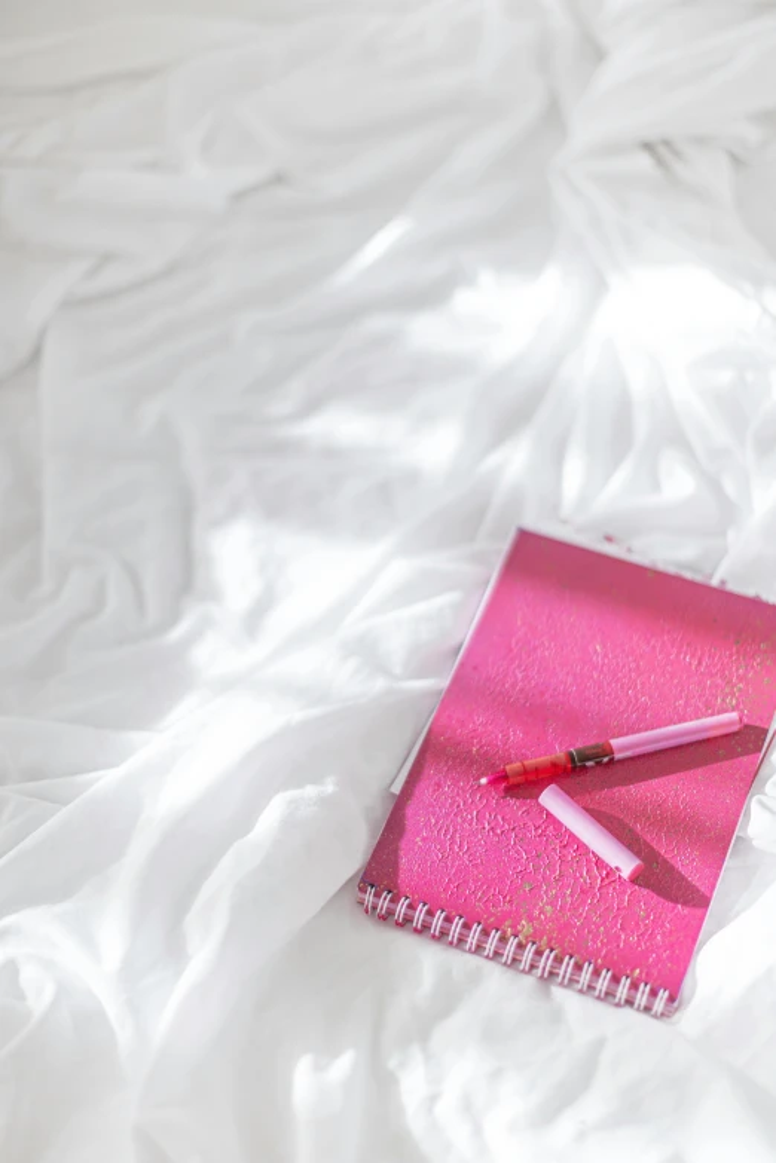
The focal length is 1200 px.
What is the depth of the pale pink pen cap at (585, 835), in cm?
77.6
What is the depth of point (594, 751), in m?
0.812
